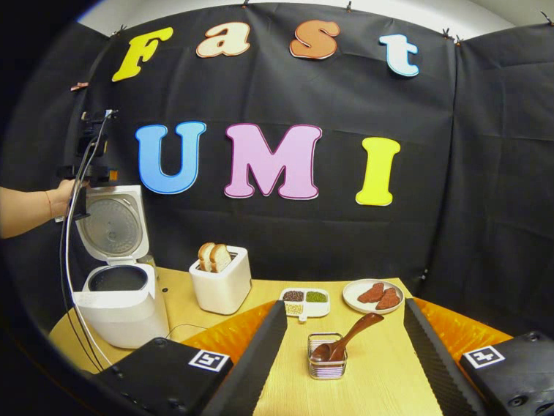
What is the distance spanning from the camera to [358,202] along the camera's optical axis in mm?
858

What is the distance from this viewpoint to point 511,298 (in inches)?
18.19

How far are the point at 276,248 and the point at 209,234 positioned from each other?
11.00 inches

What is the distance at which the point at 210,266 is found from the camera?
0.629 meters

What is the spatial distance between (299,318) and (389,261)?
21.28 inches

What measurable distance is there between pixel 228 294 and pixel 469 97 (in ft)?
4.069

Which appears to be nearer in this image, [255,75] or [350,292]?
[350,292]

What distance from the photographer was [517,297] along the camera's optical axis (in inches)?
17.13

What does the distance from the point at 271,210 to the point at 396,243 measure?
0.541 metres

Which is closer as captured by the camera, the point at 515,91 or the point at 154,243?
the point at 515,91

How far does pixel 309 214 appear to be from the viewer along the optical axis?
0.882m

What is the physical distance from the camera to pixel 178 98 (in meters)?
0.797

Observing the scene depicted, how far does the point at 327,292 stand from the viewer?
72.4 cm

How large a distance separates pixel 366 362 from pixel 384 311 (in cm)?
21.0

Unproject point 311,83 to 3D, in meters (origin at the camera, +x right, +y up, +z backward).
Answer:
(0.099, 0.533, -0.766)

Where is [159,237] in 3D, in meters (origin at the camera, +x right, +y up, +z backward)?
(-0.529, -0.147, -0.938)

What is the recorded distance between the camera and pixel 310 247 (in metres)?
0.910

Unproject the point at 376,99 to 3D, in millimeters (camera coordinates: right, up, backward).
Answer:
(360, 484, -759)

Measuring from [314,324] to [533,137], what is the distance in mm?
1012

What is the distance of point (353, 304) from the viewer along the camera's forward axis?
62.0cm

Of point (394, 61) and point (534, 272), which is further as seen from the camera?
point (394, 61)
